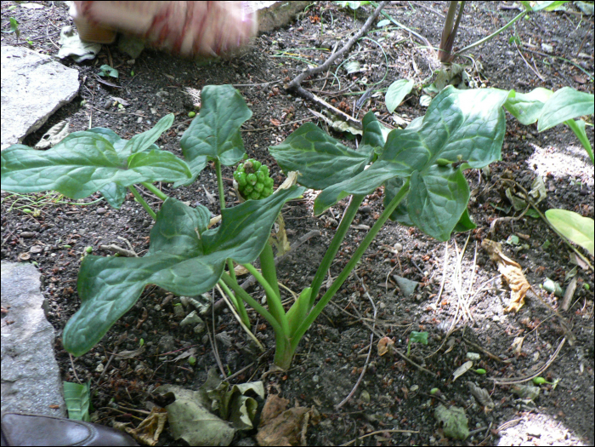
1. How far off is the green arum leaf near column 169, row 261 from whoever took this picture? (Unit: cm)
43.7
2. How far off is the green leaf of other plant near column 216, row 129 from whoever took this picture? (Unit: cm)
51.7
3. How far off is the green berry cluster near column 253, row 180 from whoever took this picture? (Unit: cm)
57.0
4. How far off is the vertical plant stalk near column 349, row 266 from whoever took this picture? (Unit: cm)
49.7
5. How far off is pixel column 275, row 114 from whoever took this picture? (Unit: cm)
80.0
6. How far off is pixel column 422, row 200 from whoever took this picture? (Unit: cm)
44.7
